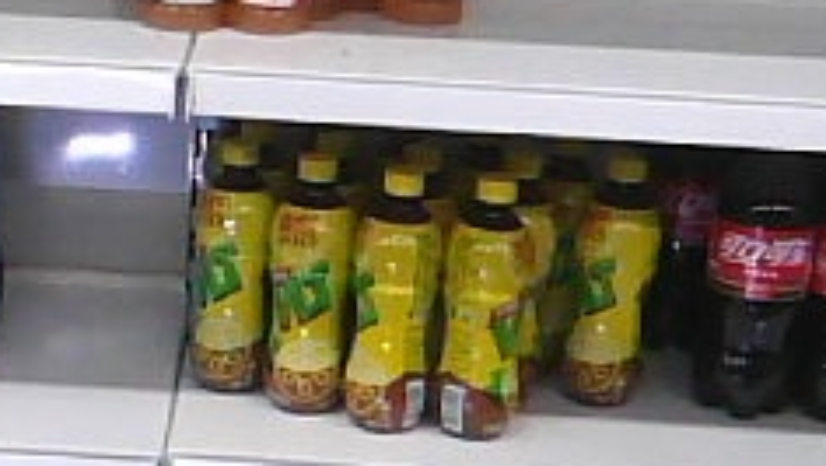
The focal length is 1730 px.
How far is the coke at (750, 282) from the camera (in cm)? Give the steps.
Actual size ~ 7.4 cm
Endpoints: (710, 276), (807, 291)
Size in the image = sqrt((807 - 710)**2 + (291 - 276)**2) = 98 px
Distance from the camera = focal length * actual size / size in the image = 1730 * 7.4 / 98 = 130.6 cm
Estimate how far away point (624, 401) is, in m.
1.403
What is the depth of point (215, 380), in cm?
139.5
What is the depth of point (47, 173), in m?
1.587
